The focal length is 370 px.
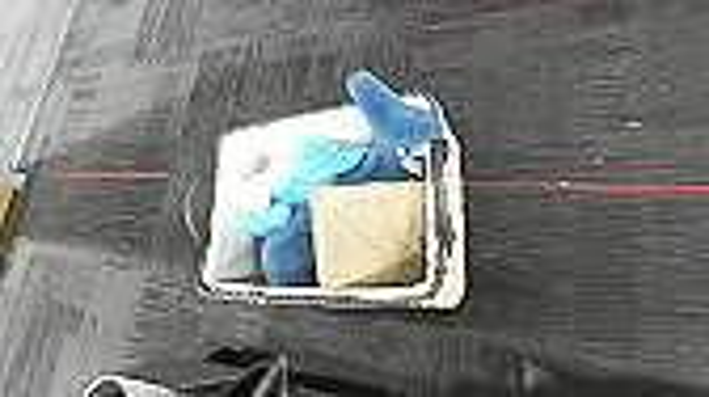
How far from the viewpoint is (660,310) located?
18.64 inches

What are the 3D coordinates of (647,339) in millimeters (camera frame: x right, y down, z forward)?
(392, 178, 471)

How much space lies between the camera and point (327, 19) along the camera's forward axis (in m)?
0.87

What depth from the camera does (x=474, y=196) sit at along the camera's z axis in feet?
2.02

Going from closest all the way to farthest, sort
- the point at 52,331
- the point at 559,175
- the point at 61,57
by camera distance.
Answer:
the point at 559,175 → the point at 52,331 → the point at 61,57

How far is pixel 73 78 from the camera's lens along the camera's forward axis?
4.363 feet

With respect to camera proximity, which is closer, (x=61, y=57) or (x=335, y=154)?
(x=335, y=154)

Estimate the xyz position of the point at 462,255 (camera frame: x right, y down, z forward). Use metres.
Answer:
(0.179, 0.082, 0.559)

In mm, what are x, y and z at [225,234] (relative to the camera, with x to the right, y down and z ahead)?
(-203, 56, 634)

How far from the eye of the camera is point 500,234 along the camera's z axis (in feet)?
1.92

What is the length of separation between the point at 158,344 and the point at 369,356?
509 mm

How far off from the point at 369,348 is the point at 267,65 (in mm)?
695

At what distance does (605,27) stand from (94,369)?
1277 mm

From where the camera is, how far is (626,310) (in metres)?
0.49

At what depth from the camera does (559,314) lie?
1.709 feet

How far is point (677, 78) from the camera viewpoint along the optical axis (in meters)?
0.53

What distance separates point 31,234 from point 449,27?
136.3 centimetres

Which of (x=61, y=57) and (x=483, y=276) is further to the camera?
(x=61, y=57)

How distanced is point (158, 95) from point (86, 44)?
0.57 m

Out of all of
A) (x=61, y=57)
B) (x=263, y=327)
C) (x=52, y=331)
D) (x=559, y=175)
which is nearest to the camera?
(x=559, y=175)

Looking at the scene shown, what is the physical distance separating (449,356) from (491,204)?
0.25 m

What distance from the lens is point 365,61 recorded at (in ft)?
2.59

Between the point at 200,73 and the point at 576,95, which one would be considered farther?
the point at 200,73
